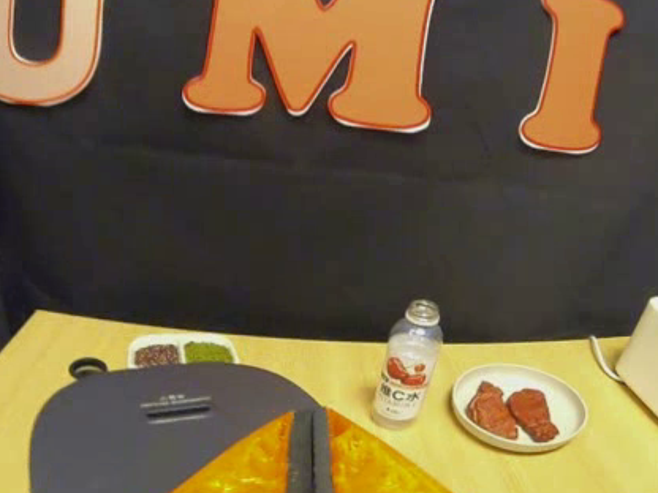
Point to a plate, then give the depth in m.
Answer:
[519,408], 0.648 m

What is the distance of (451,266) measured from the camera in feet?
2.722

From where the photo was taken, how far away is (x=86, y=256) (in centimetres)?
80.1

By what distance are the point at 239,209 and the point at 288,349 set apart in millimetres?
265

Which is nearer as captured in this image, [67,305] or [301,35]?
[301,35]

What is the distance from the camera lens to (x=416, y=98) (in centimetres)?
70.3

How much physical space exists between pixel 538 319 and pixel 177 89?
0.779 m

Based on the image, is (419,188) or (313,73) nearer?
(313,73)

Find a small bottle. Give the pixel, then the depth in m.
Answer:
(407,364), 0.575 m

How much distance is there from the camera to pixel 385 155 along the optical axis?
0.740 metres

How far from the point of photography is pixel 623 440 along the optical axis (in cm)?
58.2

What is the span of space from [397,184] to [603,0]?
499 mm

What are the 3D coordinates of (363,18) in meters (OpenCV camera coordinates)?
(0.052, -0.363, 0.643)

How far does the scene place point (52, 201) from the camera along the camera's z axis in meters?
0.753

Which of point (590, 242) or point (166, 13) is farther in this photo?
point (590, 242)

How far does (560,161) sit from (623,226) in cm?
20.9

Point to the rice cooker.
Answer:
(151, 435)

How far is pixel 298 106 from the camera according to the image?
698 mm

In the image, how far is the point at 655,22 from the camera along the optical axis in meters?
0.661

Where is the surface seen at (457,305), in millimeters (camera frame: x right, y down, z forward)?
(227, 121, 865)
